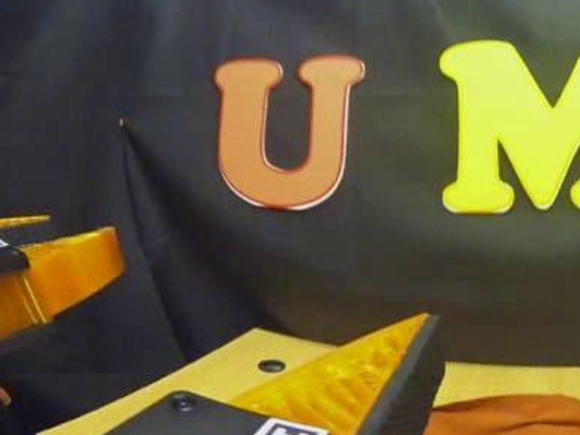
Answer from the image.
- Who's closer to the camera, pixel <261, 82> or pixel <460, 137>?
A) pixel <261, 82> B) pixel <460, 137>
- B
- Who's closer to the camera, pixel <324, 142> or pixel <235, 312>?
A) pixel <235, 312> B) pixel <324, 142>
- B
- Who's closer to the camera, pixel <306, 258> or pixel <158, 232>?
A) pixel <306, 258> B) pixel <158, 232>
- A
